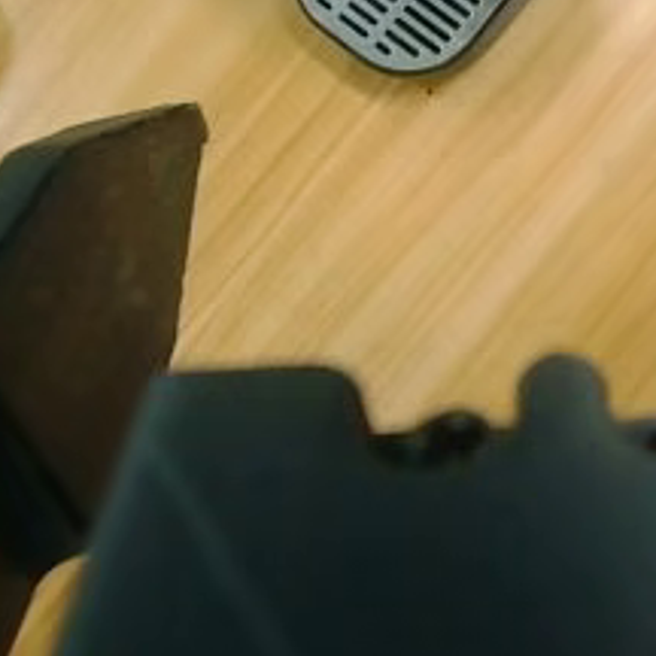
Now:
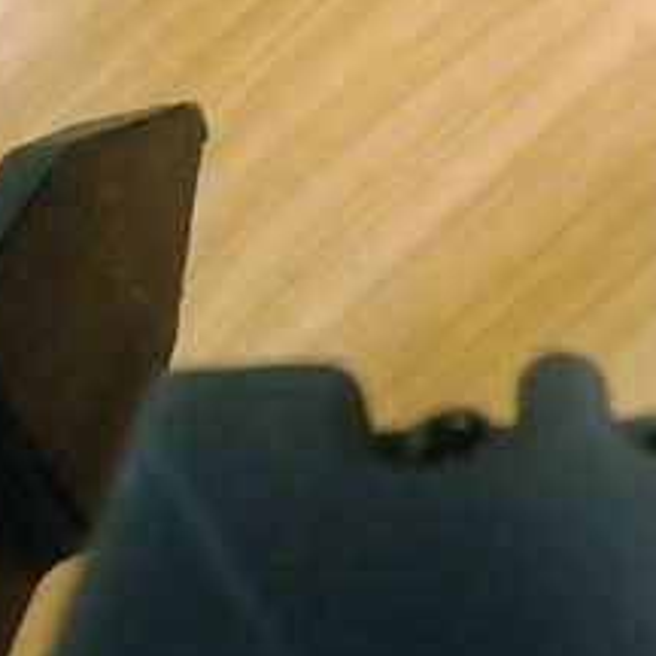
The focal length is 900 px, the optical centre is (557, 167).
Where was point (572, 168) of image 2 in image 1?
[562, 306]
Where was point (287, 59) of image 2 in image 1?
[284, 238]
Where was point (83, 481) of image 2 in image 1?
on the gripper
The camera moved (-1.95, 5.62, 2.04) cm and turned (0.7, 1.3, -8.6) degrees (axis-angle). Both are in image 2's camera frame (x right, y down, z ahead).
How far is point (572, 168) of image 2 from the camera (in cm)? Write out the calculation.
Same point in image 1: (562, 306)
Lens distortion: small
Without the rotation = (562, 306) rotated by (-0.7, -1.3, 8.6) degrees = (520, 315)
Disparity in y = 315 − 168 = 147 px
Pixels from centre = 315 − 167 = 148 px
Depth = (focal length × move down − pixels from centre × move ahead) ÷ disparity = (900 × 5.62 − 148 × 2.04) ÷ 147 = (5058 − 301.92) ÷ 147 = 4756.08 ÷ 147 = 32.4 cm
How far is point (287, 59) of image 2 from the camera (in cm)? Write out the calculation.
Same point in image 1: (284, 238)
Lens distortion: small
Without the rotation = (284, 238) rotated by (-0.7, -1.3, 8.6) degrees = (253, 206)
Disparity in y = 206 − 59 = 147 px
Pixels from centre = 206 − 167 = 39 px
Depth = (focal length × move down − pixels from centre × move ahead) ÷ disparity = (900 × 5.62 − 39 × 2.04) ÷ 147 = (5058 − 79.56) ÷ 147 = 4978.44 ÷ 147 = 33.9 cm
